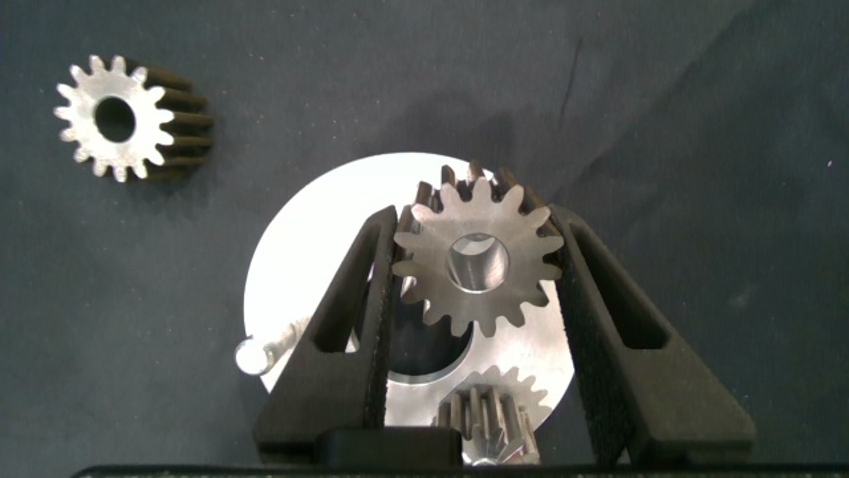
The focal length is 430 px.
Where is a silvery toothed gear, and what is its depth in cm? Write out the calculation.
Location: (134, 117)
Endpoints: (133, 63), (133, 170)
Size in the image = 170 - 63 = 107 px
Physical size ~ 3.7 cm
Depth = focal length * physical size / size in the image = 430 * 3.7 / 107 = 14.9 cm
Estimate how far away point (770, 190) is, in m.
0.161
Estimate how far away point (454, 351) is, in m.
0.181
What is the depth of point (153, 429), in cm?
19.9
